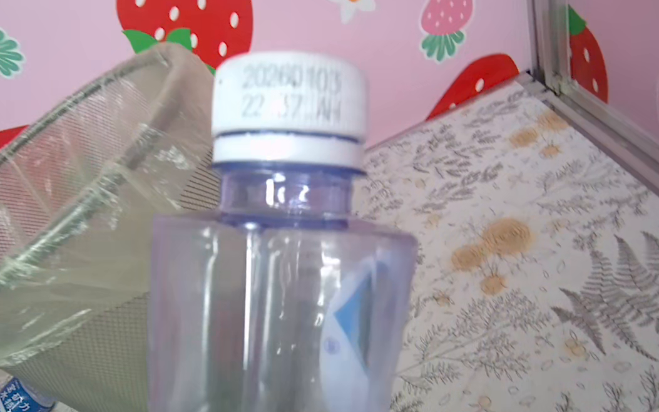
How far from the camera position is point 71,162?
1.297 ft

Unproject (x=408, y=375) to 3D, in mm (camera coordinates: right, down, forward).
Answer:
(68, 143, 379)

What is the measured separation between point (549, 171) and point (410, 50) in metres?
0.236

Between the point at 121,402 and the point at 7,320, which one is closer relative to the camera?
the point at 7,320

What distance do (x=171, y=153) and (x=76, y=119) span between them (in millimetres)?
238

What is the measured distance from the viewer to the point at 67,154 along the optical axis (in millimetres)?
392

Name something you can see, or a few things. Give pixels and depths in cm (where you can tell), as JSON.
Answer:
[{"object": "clear plastic bottle", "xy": [275, 329]}, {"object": "bin", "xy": [59, 244], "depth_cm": 19.2}]

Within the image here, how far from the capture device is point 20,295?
0.624 feet

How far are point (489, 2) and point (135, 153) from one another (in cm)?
52.9

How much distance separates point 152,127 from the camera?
0.226 meters

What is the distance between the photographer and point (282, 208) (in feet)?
0.246

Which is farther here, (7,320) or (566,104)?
(566,104)

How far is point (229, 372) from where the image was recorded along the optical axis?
6.7 cm

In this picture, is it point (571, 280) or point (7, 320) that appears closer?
point (7, 320)

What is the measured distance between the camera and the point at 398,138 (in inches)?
24.97

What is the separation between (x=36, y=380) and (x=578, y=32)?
2.192ft

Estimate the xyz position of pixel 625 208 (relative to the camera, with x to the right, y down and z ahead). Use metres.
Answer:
(0.258, 0.006, 0.423)

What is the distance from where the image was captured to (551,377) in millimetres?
341
